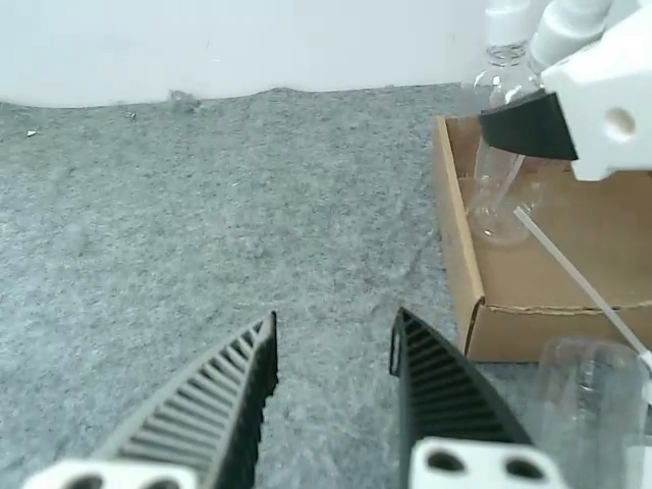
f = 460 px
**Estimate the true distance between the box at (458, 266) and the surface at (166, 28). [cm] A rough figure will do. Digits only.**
36

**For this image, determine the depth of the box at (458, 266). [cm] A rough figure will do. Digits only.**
23

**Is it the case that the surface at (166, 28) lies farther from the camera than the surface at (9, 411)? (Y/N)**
Y.

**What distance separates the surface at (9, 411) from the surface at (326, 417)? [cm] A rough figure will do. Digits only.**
17

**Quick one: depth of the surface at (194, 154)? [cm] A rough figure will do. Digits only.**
40

